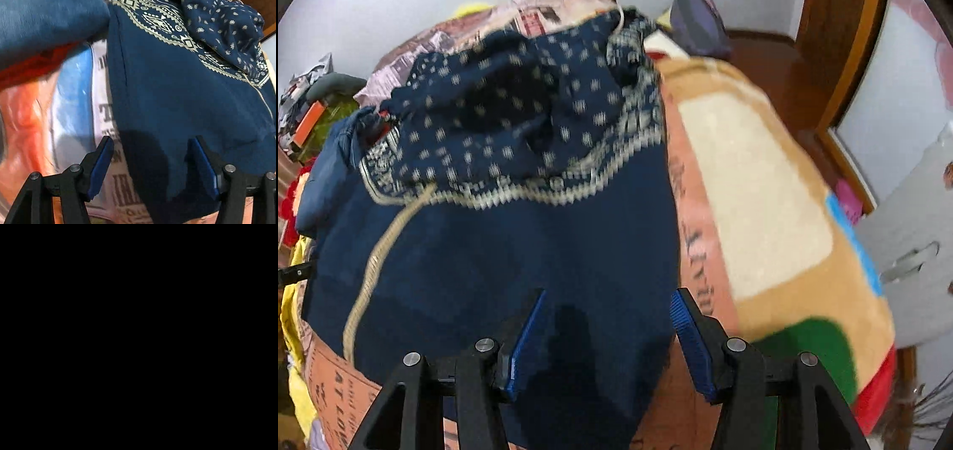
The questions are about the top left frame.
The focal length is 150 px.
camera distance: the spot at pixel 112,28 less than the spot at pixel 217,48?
Yes
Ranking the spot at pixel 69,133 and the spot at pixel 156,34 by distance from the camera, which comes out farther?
The spot at pixel 156,34
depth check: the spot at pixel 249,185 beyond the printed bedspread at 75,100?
No
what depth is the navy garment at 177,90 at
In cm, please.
13.7 cm
